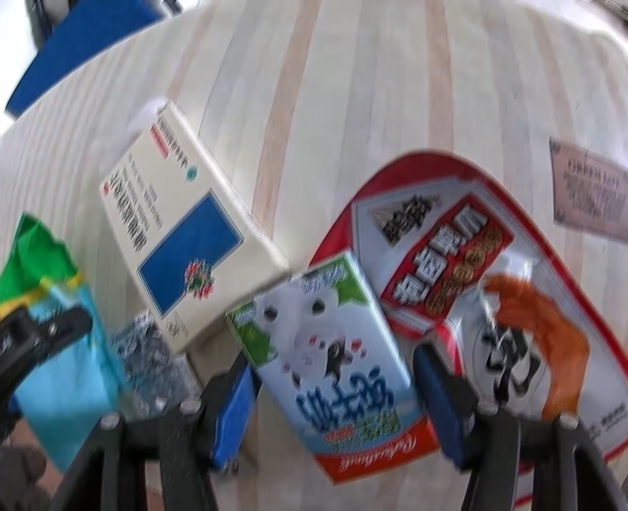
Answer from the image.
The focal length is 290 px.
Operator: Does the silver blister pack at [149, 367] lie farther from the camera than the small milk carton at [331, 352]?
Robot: Yes
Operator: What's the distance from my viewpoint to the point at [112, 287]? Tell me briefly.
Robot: It's about 14.6 cm away.
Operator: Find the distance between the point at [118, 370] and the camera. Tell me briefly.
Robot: I'd say 14.0 cm.
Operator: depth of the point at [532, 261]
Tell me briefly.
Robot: About 9.9 cm from the camera.
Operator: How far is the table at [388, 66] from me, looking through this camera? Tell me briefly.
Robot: 12.1 cm.
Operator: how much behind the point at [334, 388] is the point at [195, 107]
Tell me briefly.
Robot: by 5.0 cm
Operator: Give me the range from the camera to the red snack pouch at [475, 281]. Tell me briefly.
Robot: I'd estimate 10.4 cm.
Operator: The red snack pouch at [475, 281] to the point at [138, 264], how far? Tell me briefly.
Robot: ~14.8 cm
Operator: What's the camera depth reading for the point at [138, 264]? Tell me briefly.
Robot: Roughly 12.1 cm.
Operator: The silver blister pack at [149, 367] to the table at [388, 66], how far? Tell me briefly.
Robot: Estimated: 19.8 cm.
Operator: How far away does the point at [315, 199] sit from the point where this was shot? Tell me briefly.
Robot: The depth is 12.3 cm.
